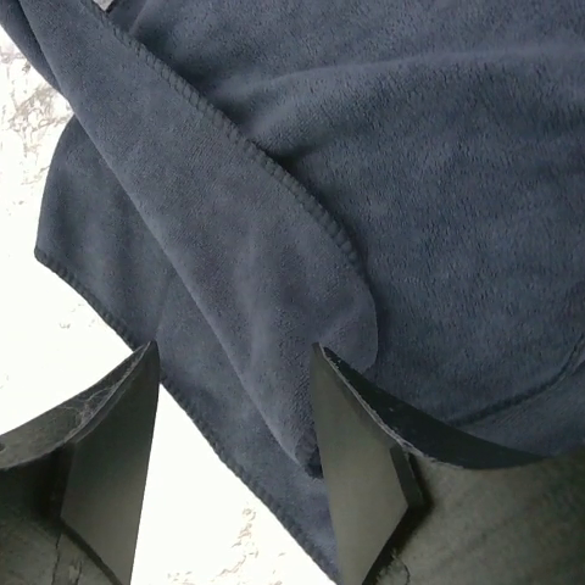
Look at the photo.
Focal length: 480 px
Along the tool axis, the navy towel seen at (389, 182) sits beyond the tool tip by 3 in.
